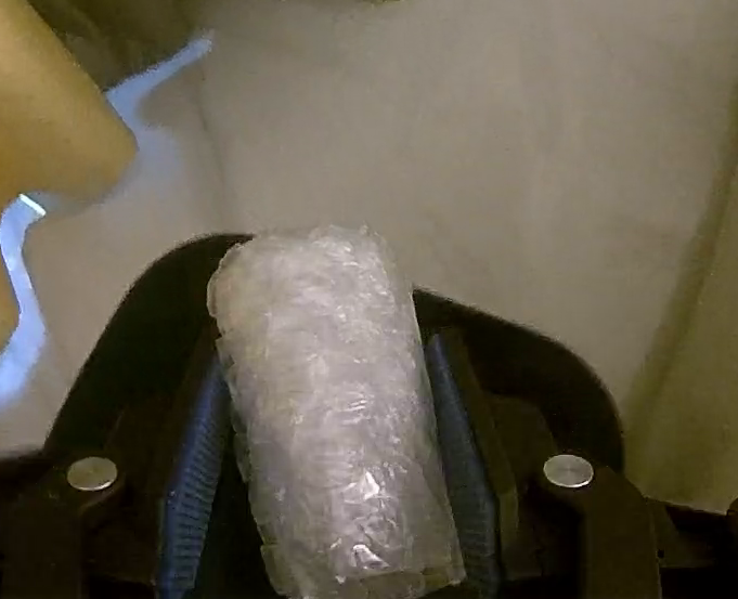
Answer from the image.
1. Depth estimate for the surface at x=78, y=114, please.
Depth: 533 millimetres.
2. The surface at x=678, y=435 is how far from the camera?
The camera is 296 millimetres from the surface at x=678, y=435.
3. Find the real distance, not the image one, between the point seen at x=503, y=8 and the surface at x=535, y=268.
About 279 millimetres.
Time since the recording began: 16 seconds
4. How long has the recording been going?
The recording has been going for 16 seconds.
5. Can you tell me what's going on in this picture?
A black gripper with blue ridged pads has a bundle in clear bubble wrap between its jaws, above a pale surface with a tan object and a patch of bluish light at the left.
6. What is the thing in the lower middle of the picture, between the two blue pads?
A bundle wrapped in bubble wrap
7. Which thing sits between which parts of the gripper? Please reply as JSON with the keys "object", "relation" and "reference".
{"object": "bubble-wrapped bundle", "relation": "between", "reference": "blue ridged gripper pads"}
